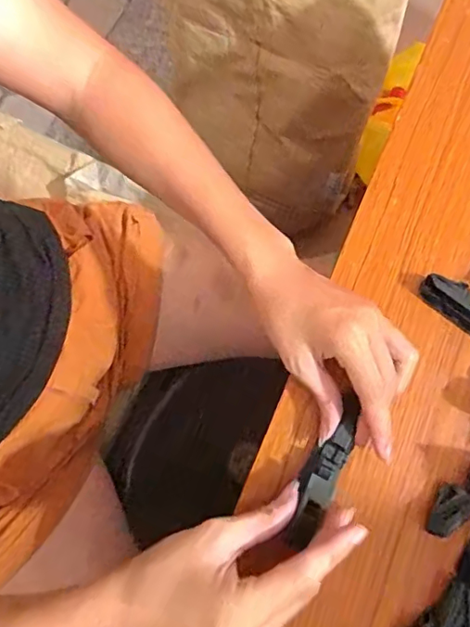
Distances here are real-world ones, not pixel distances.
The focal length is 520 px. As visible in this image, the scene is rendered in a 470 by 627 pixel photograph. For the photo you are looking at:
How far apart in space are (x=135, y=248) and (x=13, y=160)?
1.094ft

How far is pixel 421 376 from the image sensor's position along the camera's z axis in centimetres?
34.7

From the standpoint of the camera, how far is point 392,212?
1.219 ft

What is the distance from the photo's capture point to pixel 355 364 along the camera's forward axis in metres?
0.303

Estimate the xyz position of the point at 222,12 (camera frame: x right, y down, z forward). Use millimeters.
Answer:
(-16, -417, 685)

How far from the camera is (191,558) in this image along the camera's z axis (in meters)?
0.291

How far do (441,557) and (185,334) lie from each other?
322 millimetres

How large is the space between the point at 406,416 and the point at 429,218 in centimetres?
14.4

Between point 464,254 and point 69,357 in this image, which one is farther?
point 69,357

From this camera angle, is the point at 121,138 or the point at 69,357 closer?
the point at 121,138

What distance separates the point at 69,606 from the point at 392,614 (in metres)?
0.185

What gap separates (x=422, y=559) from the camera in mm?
329

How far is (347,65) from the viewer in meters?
0.642

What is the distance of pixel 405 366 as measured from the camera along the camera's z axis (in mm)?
321

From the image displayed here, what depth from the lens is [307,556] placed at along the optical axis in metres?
0.279

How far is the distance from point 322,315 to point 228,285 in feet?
0.736

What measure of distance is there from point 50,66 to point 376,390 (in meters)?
0.282

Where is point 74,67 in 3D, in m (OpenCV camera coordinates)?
(-0.102, -0.161, 0.331)

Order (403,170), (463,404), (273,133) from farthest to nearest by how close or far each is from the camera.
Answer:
(273,133)
(403,170)
(463,404)

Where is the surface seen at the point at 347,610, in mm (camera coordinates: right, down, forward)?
(70, 179, 331)

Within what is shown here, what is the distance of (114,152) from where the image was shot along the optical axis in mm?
353

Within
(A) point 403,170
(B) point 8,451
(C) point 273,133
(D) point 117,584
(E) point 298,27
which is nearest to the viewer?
(D) point 117,584

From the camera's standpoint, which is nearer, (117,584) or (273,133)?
(117,584)
